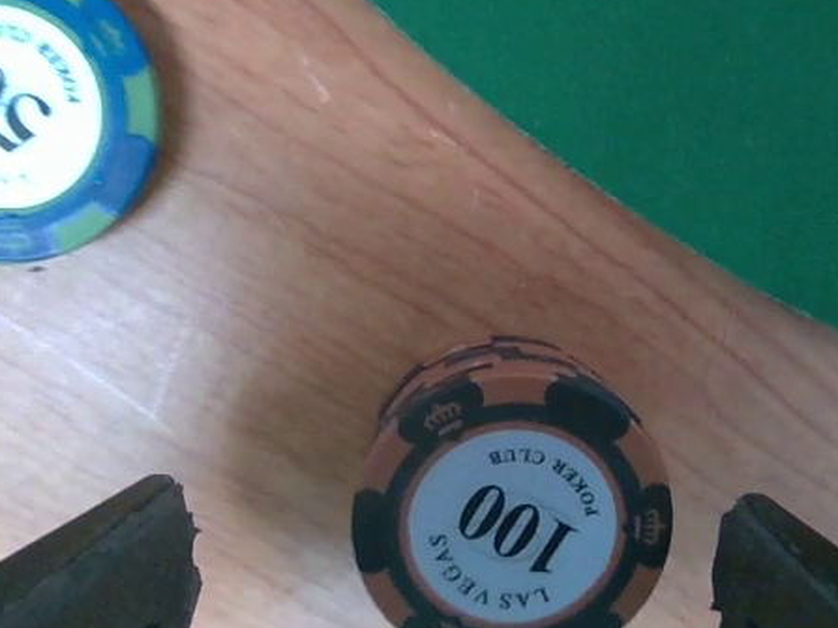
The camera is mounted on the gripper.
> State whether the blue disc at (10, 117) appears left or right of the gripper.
left
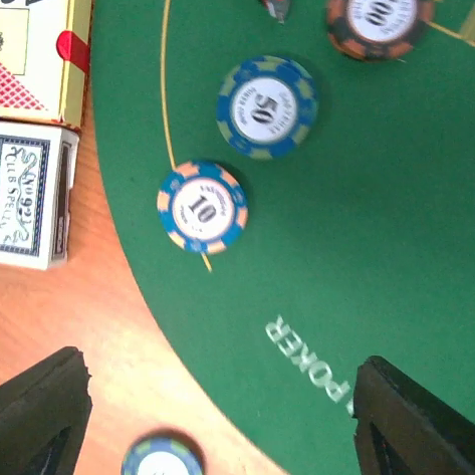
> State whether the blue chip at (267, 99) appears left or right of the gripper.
right
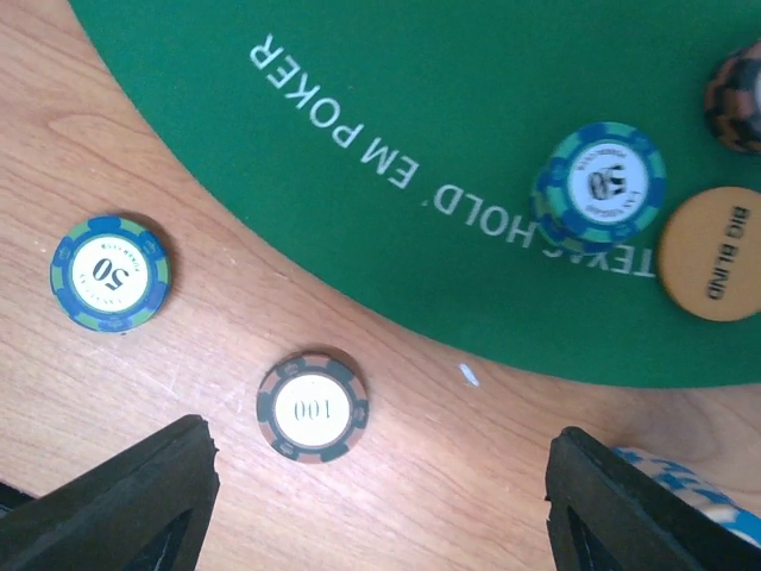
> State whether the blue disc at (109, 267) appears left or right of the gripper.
left
